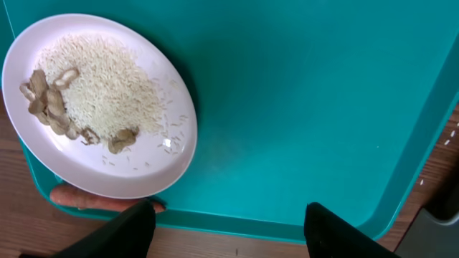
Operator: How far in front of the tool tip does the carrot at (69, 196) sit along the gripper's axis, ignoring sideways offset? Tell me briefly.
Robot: About 127 mm, forward only.
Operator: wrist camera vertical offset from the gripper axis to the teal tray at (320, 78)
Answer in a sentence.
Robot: Go 22 mm up.
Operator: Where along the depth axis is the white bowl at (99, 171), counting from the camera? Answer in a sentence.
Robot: I'd estimate 265 mm.
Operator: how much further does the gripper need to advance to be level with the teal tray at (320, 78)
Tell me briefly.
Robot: 138 mm forward.
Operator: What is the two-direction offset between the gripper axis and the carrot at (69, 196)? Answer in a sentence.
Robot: To center the carrot at (69, 196) on the tool axis, the gripper moves 179 mm to the left and 109 mm down.
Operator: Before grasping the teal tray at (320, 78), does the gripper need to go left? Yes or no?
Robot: no
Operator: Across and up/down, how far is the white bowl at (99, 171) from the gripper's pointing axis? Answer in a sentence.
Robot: It's 149 mm to the left and 87 mm down.
